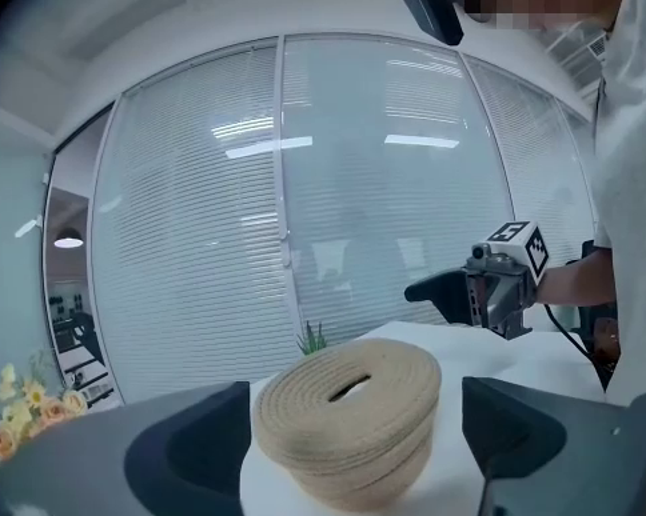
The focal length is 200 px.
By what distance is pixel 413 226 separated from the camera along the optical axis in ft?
2.46

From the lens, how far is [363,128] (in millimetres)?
793

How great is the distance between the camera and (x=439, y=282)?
271 millimetres

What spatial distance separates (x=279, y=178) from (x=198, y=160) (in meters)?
0.40

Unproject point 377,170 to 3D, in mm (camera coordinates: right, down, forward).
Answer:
(207, -363, 774)

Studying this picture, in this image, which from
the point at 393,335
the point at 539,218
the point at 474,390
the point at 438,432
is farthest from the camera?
the point at 539,218

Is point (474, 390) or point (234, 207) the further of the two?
point (234, 207)

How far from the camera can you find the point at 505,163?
75.8 centimetres

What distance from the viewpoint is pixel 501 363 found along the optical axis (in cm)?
26.6

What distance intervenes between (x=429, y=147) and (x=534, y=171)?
736 mm

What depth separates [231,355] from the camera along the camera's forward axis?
0.74 meters

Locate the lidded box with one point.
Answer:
[347, 426]

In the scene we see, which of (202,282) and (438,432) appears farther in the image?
(202,282)

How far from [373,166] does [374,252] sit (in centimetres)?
35.8

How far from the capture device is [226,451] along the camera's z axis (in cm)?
5.1

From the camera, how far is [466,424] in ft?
0.17

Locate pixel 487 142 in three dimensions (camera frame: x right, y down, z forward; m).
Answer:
(0.816, -0.650, 0.775)

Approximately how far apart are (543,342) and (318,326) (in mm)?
708
